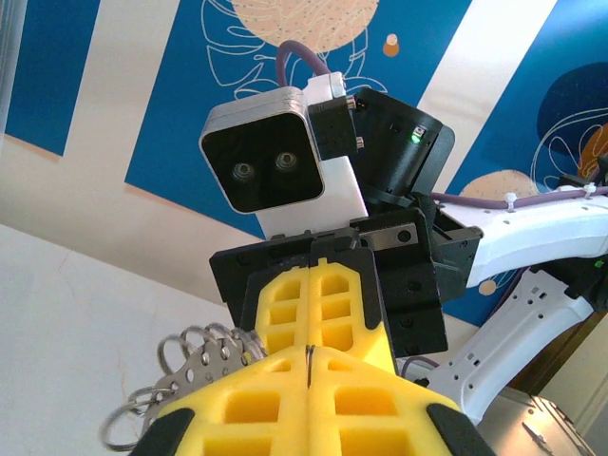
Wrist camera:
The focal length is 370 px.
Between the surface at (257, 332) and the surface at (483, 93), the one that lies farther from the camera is the surface at (483, 93).
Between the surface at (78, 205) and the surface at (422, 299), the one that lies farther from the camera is the surface at (78, 205).
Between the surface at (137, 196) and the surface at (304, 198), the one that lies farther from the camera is the surface at (137, 196).
